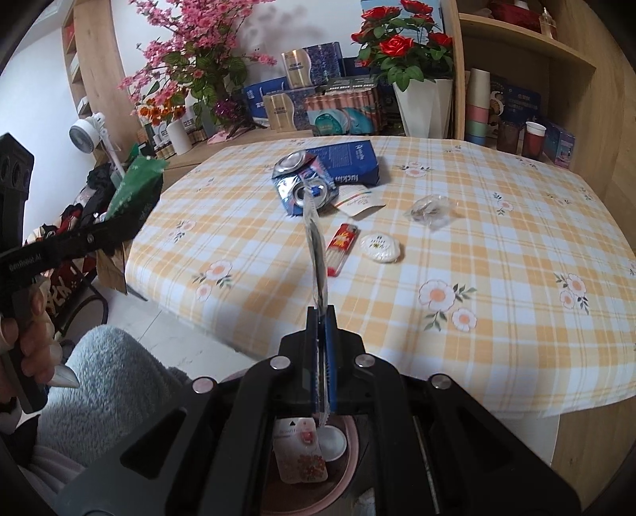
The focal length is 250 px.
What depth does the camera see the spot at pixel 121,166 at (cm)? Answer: 125.0 cm
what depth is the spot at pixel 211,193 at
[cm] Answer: 50.0 cm
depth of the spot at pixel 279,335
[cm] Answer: 22.9 cm
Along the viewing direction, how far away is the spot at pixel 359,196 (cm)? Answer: 35.1 cm
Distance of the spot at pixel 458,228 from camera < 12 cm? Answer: nope
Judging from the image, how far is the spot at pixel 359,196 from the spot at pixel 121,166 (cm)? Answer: 181.2 cm
